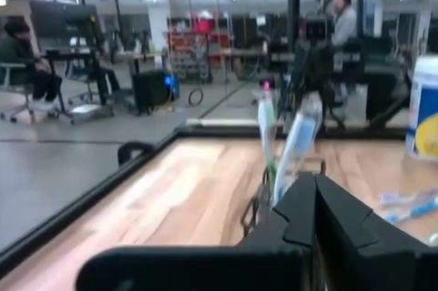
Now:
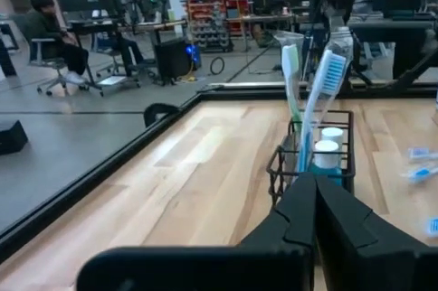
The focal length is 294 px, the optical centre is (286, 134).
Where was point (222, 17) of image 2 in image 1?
[202, 50]
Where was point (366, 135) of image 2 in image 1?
[340, 178]
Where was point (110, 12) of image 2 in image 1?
[89, 40]
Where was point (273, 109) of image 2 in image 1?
[250, 150]
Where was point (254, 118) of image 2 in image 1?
[231, 159]
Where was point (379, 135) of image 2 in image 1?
[352, 178]
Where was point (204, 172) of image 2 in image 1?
[177, 216]
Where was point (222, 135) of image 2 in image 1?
[198, 175]
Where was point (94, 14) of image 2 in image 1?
[72, 42]
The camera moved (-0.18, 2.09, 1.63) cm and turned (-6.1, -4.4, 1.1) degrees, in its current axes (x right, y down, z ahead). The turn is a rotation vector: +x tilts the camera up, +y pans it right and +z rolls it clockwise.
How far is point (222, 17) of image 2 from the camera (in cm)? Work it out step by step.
In image 1: (202, 50)
Lens distortion: small
With the camera's turn undone = (202, 50) rotated by (6.1, 4.4, -1.1) degrees = (221, 18)
Shift in x = 221 - 222 = -1 px, too small to triangulate
Depth by eye ≈ 457.5 cm
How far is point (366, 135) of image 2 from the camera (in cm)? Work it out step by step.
In image 1: (340, 178)
Lens distortion: small
With the camera's turn undone = (340, 178) rotated by (6.1, 4.4, -1.1) degrees = (364, 146)
Shift in y = 146 - 135 = 11 px
Pixels from centre = 146 - 134 = 12 px
Depth = (focal length * move down - pixels from centre * move ahead) / shift = (294 * 2.09 - 12 * 1.63) / 11 = (614.46 - 19.56) / 11 = 594.9 / 11 = 54.1 cm
